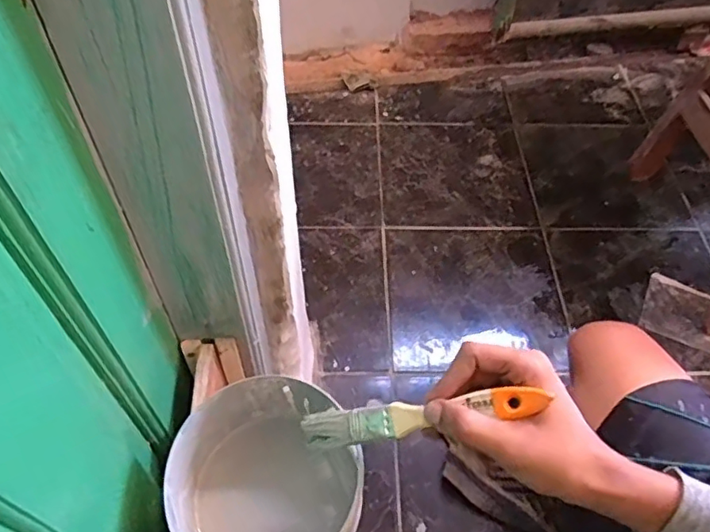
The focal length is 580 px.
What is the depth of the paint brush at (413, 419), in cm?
38.7
